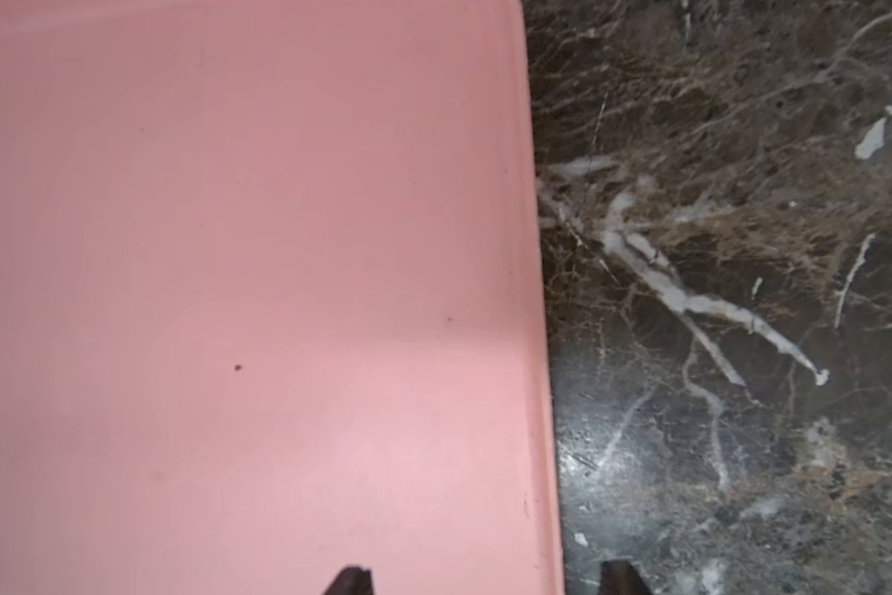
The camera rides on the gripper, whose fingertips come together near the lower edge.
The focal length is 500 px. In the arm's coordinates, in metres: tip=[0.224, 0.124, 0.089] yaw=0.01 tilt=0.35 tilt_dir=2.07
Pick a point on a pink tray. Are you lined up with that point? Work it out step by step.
Pink tray: pixel (159, 308)
Spot straight below the gripper: (521, 426)
Gap right in the image ~ -0.133 m
Gap up in the image ~ 0.035 m
Image right, in the arm's axes = (cos(yaw), sin(yaw)) = (cos(0.01), sin(0.01)) = (1.000, 0.010)
Image up, in the arm's axes = (-sin(yaw), cos(yaw)) = (-0.010, 1.000)
Move = gap right * image right + gap up * image up = -0.133 * (1.000, 0.010) + 0.035 * (-0.010, 1.000) = (-0.133, 0.034) m
New position = tip + move = (0.224, 0.124) + (-0.133, 0.034) = (0.091, 0.158) m
Distance to move = sqrt((-0.133)**2 + 0.034**2) = 0.137 m
Lined up (within 0.02 m)? 0.137 >= 0.02, so no
